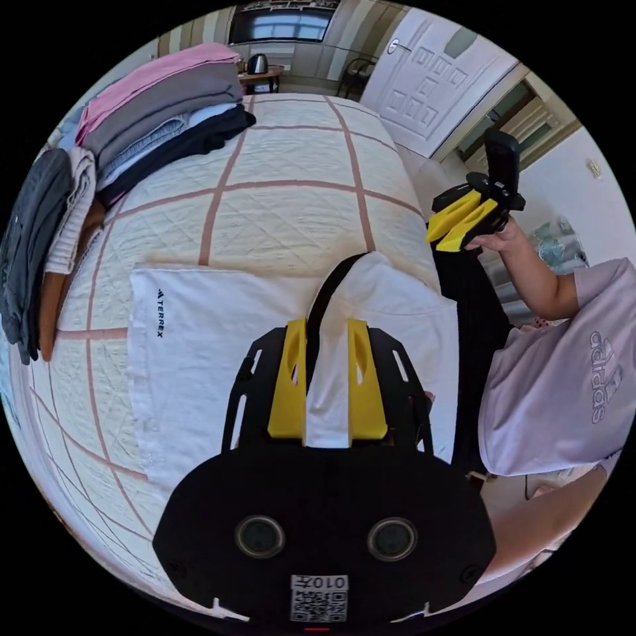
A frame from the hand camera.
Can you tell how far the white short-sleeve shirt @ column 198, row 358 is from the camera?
approximately 15.0 cm
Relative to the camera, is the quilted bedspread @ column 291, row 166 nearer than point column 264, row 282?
no
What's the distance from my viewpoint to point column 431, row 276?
approximately 22.8 cm
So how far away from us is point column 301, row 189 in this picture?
approximately 19.6 cm
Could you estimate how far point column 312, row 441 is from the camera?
approximately 15.6 cm
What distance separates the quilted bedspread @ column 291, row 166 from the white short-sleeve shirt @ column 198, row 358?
approximately 26.5 cm
